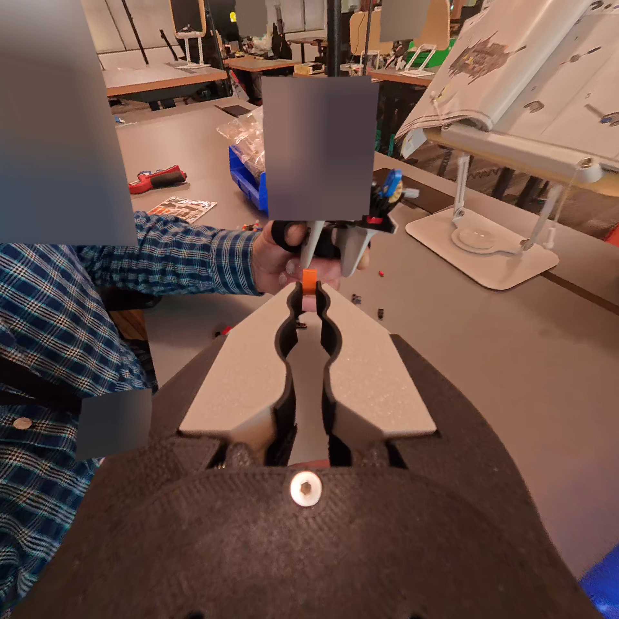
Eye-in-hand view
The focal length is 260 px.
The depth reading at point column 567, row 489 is 0.24 metres.
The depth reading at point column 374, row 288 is 0.43 metres.
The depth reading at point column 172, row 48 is 4.58 metres.
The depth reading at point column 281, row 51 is 4.31 metres.
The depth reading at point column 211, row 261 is 0.32 metres.
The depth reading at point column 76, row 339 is 0.26 metres.
